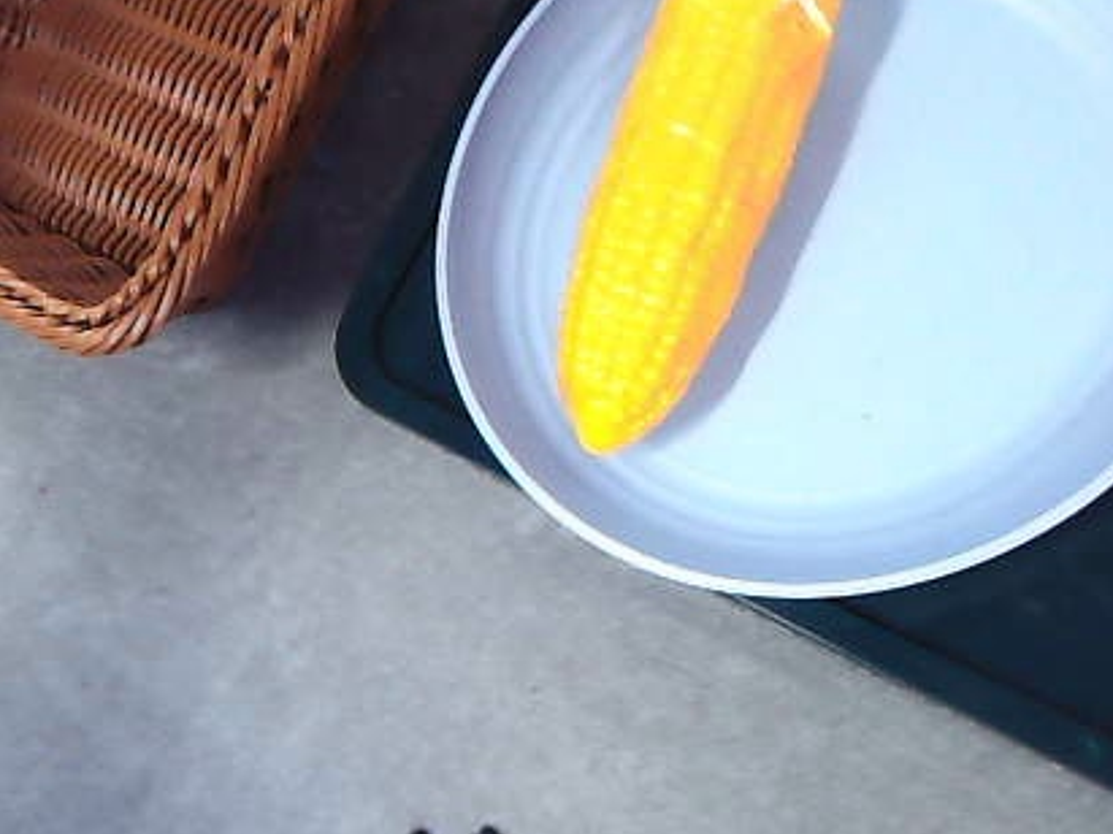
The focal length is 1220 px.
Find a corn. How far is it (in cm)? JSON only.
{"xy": [727, 79], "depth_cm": 29.8}
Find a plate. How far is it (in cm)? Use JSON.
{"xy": [1003, 277], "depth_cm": 30.9}
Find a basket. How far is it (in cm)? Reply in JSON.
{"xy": [69, 120], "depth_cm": 42.9}
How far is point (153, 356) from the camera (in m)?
0.409
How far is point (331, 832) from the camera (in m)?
0.351
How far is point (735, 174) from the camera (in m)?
0.300
